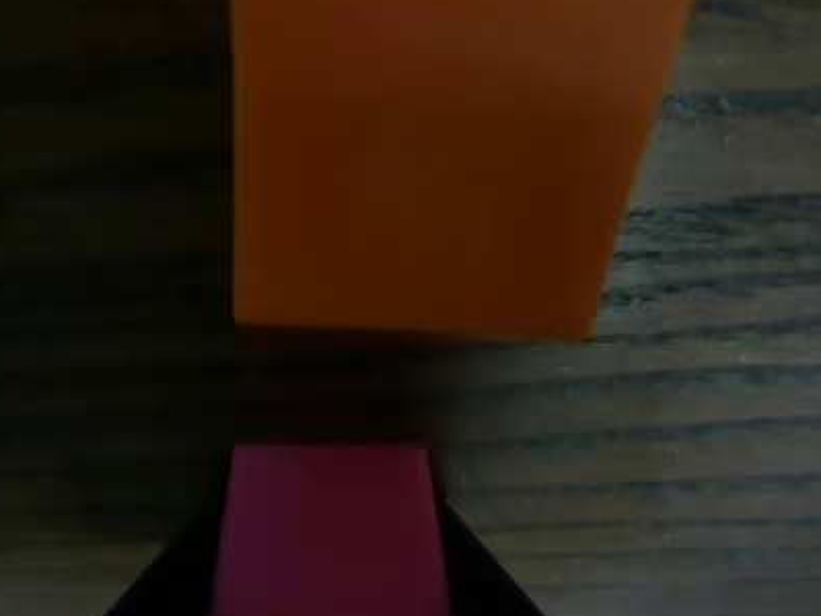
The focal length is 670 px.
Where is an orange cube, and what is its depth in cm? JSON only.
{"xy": [453, 48], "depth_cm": 3.8}
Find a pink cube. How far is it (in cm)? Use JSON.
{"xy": [330, 582], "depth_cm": 7.3}
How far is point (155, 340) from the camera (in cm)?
8.1
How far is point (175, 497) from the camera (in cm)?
9.5
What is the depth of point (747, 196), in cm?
7.1
